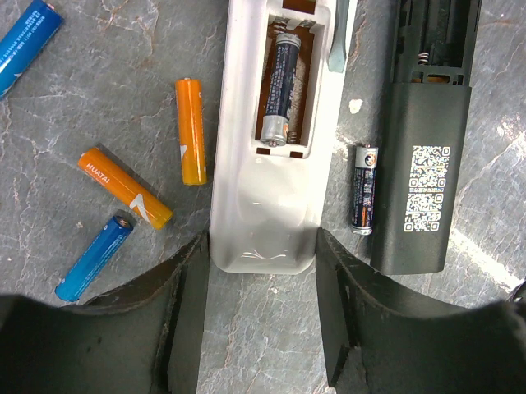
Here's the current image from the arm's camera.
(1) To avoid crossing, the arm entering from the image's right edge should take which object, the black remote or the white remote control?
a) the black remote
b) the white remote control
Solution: a
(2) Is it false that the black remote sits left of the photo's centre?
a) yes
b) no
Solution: a
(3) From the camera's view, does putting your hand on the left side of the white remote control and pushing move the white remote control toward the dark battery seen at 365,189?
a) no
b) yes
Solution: b
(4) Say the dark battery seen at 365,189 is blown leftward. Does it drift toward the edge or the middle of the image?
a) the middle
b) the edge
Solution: a
